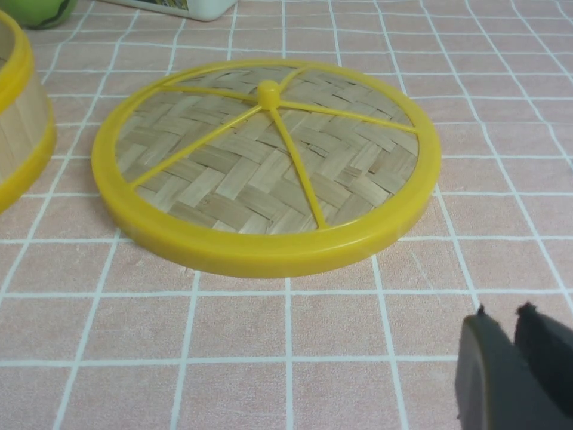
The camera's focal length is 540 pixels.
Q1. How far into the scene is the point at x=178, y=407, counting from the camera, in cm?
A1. 23.6 centimeters

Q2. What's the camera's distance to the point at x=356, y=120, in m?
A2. 0.354 meters

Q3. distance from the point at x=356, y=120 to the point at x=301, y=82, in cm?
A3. 5.8 centimeters

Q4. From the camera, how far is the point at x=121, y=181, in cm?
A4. 31.4 centimeters

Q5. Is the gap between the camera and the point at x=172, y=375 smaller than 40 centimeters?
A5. yes

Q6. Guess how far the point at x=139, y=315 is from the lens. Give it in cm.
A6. 27.2 centimeters

